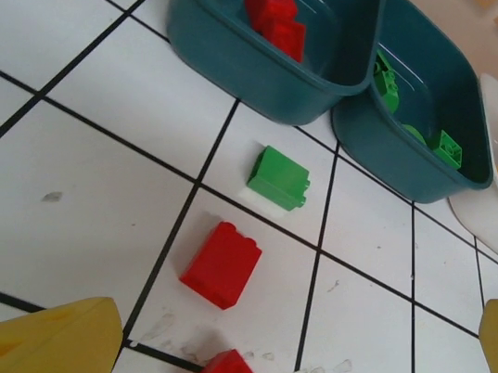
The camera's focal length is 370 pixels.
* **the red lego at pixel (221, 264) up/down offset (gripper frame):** 5.9 cm down.
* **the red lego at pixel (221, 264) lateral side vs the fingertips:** Left.
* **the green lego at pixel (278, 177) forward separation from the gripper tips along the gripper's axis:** 16.4 cm.
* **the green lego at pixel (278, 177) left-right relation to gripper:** Left.
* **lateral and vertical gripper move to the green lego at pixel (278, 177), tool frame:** 1.4 cm to the left, then 3.9 cm down.
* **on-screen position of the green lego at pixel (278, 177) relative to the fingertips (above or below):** Above.
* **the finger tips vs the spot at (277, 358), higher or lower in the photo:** Higher.
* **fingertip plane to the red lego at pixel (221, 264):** 9.3 cm.
